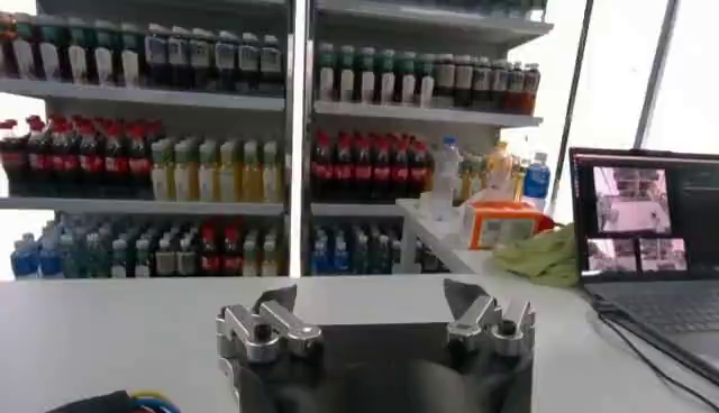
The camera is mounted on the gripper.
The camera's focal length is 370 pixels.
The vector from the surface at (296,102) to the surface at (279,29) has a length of 0.54m.
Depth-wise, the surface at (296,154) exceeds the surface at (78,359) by 0.79m.
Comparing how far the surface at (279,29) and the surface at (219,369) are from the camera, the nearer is the surface at (219,369).
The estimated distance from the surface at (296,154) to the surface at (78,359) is 0.86m.
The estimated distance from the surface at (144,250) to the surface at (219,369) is 1.08m.
